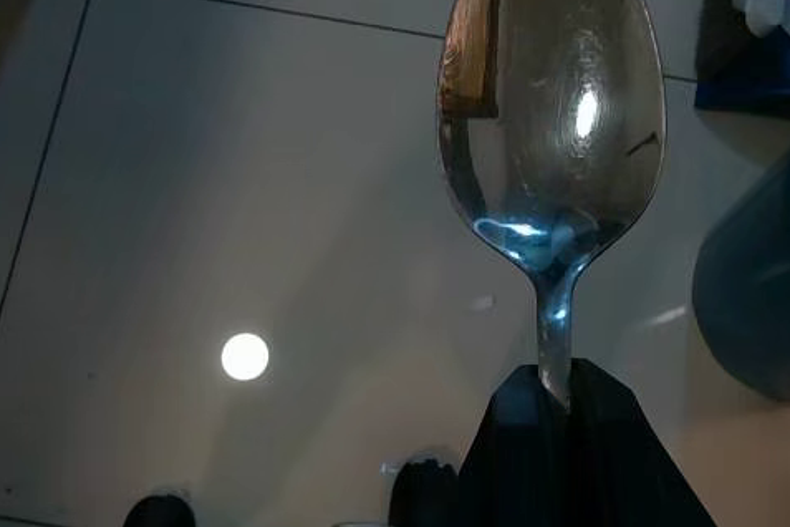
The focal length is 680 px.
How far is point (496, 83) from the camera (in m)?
0.11
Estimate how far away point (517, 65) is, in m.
0.11
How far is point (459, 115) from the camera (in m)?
0.12
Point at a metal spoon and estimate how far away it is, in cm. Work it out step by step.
Pixel: (555, 87)
Edges: (441, 162), (661, 162)
Apparent size = 661 - 441 = 220 px
Physical size: about 3.9 cm
Distance from the camera = focal length * physical size / apparent size = 680 * 3.9 / 220 = 12.1 cm
